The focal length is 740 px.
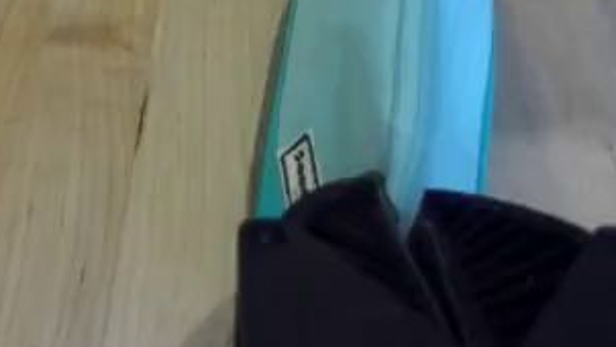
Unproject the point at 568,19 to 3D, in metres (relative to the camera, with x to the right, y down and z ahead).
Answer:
(0.133, -0.080, 0.396)

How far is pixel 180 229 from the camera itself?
0.899ft

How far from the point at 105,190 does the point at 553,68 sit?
0.740ft

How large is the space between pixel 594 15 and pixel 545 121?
8.8cm

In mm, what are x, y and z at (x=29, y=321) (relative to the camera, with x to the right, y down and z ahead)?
(-92, 49, 242)

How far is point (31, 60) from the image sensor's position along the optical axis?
0.969ft

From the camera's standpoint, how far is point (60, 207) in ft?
0.87

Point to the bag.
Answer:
(396,41)

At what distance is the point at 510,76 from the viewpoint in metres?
0.36

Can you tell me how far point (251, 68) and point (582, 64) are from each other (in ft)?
0.55

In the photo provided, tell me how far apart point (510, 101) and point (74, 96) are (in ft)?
0.65

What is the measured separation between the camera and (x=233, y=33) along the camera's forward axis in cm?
33.2

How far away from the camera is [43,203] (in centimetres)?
26.5

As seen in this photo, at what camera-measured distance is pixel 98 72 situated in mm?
301

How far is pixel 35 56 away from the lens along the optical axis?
0.30m
